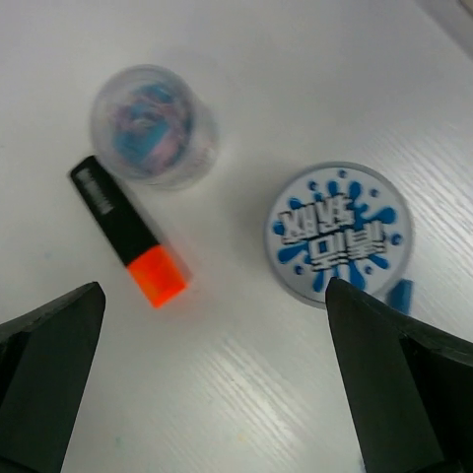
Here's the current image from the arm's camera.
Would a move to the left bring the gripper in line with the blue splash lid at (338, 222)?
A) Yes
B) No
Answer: B
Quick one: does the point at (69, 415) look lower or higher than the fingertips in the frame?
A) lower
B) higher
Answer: A
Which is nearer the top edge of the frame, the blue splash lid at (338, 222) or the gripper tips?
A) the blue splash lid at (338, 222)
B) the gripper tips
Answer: A
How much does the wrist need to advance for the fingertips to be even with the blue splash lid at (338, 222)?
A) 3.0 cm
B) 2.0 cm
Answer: A
